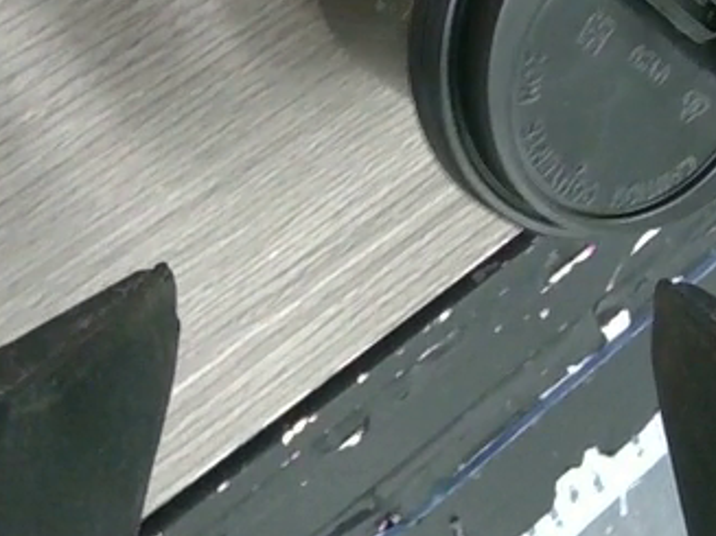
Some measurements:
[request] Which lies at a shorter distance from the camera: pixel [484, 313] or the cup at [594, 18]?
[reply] The cup at [594, 18]
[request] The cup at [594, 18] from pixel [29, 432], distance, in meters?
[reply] 0.117 m
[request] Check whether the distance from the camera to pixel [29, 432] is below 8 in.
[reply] Yes
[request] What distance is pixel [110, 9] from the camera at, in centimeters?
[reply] 22.8 cm
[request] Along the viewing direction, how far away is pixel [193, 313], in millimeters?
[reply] 268 mm
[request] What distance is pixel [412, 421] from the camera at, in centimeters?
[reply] 31.8 cm
